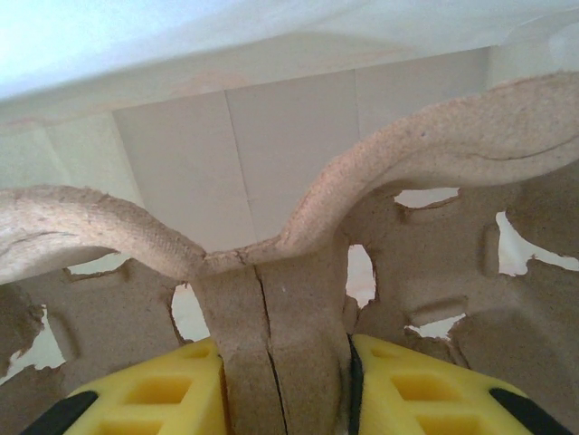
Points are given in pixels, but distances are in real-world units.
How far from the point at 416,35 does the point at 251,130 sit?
3.90 inches

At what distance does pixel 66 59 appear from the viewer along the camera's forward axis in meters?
0.20

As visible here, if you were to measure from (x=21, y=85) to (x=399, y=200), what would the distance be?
22.5cm

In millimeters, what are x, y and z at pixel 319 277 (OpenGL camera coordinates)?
(7, -12, -73)

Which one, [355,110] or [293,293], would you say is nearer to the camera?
[293,293]

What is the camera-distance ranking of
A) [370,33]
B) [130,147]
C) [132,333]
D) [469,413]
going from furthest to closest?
[130,147]
[370,33]
[132,333]
[469,413]

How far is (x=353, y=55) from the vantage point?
0.18m

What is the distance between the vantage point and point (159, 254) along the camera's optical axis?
6.8 cm

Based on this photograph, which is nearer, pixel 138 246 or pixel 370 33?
pixel 138 246

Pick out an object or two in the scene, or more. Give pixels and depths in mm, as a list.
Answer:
- brown pulp cup carrier [434,154]: 71 mm

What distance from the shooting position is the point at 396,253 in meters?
0.10

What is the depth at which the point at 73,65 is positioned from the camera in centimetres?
19.7

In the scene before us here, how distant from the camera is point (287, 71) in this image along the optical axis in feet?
0.63

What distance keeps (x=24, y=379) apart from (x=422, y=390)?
0.12m

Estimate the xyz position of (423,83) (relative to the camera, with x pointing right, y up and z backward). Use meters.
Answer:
(0.074, 0.072, -0.188)

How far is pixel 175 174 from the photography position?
8.68 inches

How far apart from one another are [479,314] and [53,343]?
13.0 centimetres

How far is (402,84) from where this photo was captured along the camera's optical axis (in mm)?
189
